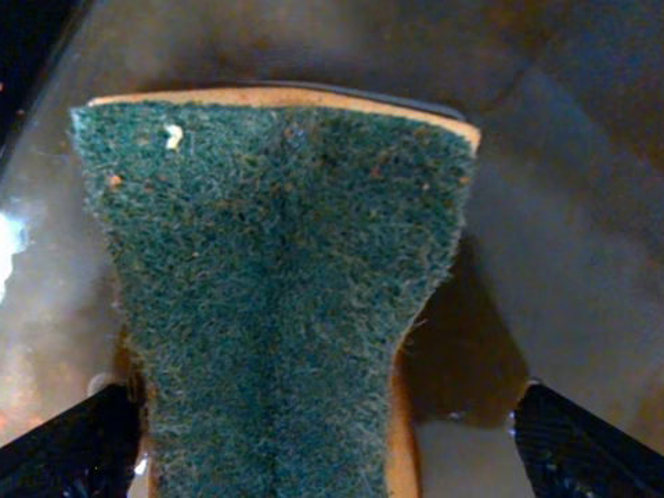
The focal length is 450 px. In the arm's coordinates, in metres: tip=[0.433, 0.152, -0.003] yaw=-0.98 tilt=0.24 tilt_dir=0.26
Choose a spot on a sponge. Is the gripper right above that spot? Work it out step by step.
Sponge: pixel (274, 199)
Spot straight below the gripper: (324, 408)
Gap right in the image ≈ -0.008 m
Gap up in the image ≈ 0.047 m
Image right, in the arm's axes = (cos(yaw), sin(yaw)) = (cos(-0.98), sin(-0.98)) = (0.557, -0.830)
Image up, in the arm's axes = (-sin(yaw), cos(yaw)) = (0.830, 0.557)
Move = gap right × image right + gap up × image up = -0.008 × (0.557, -0.830) + 0.047 × (0.830, 0.557) = (0.035, 0.033) m
Goal = tip + move = (0.433, 0.152) + (0.035, 0.033) = (0.468, 0.185) m
Distance to move = √(0.035² + 0.033²) = 0.048 m
Lined up (within 0.02 m)? 0.048 ≥ 0.02, so no
